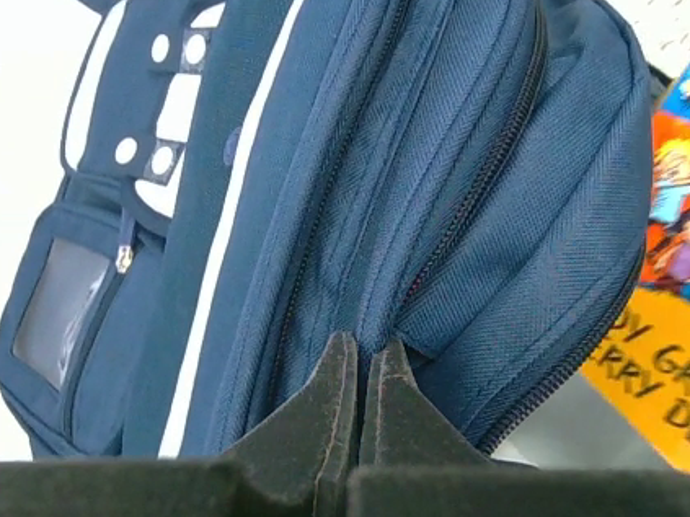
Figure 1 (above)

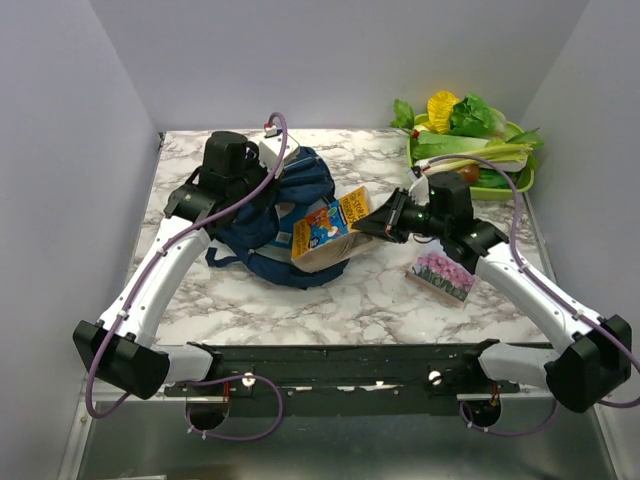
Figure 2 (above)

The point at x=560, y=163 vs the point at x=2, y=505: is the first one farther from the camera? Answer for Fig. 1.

Yes.

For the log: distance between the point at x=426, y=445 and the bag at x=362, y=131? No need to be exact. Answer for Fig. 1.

4 inches.

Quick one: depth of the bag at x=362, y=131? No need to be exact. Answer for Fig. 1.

6 inches.

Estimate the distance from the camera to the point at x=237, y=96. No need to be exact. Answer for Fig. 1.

7 inches.

